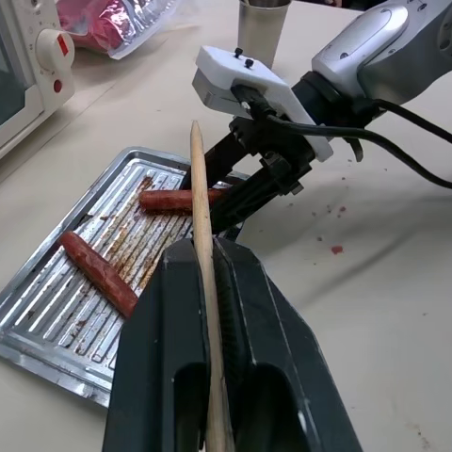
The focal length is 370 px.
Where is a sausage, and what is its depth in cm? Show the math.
Pixel: (104, 277)
Endpoints: (90, 280), (108, 263)
Size in pixels = sqrt((108 - 90)**2 + (280 - 263)**2) = 25 px
Real size ~ 1.7 cm
Depth = focal length * real size / size in pixels = 370 * 1.7 / 25 = 25.2 cm
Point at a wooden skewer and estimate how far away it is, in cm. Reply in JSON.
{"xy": [218, 432], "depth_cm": 6.5}
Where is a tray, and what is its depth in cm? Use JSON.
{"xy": [49, 324], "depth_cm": 23.6}
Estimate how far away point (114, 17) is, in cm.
44.4
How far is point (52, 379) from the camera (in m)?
0.212
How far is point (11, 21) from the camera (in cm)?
29.5
